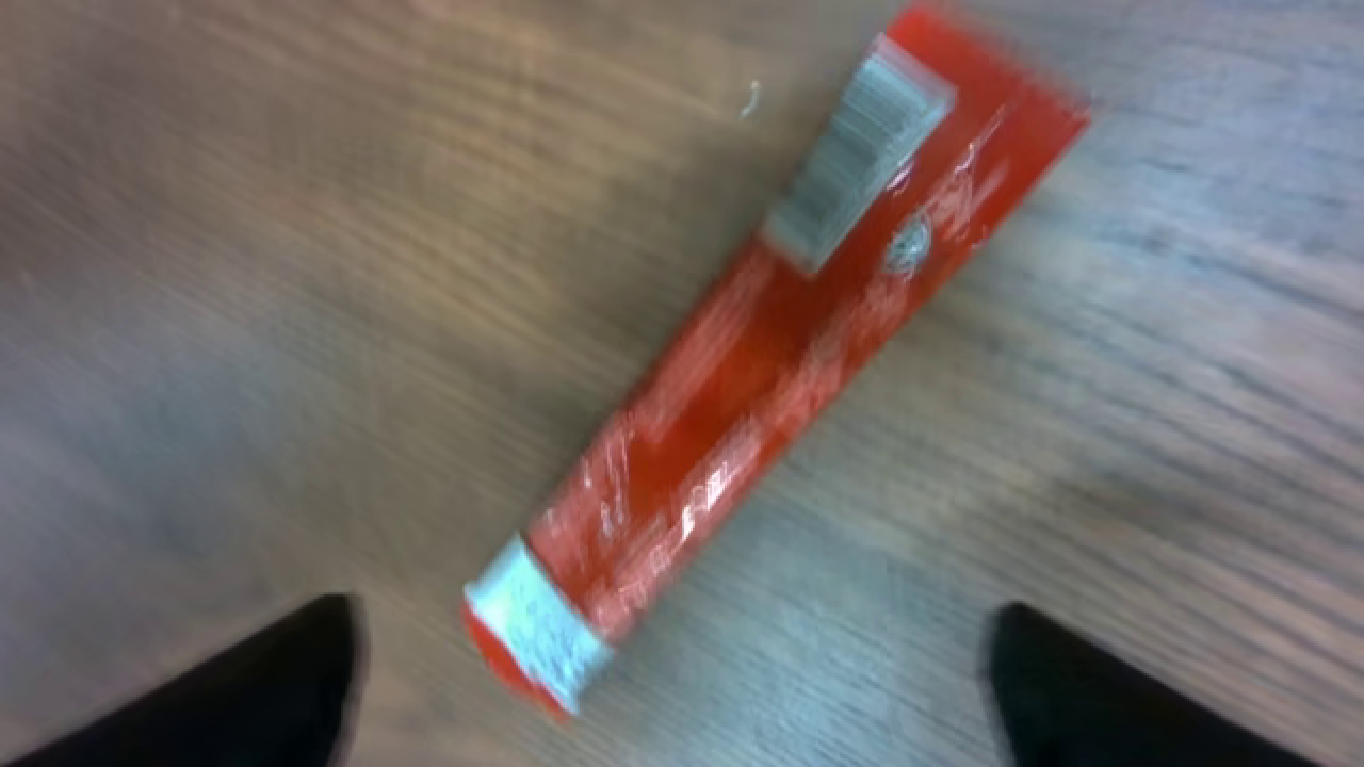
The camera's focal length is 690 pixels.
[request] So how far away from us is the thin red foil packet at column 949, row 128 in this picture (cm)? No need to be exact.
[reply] 10 centimetres
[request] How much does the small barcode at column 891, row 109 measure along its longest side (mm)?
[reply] 34 millimetres
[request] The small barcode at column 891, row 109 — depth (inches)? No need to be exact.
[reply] 4 inches
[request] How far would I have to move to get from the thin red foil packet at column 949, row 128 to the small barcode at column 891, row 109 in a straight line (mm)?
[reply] 9 millimetres
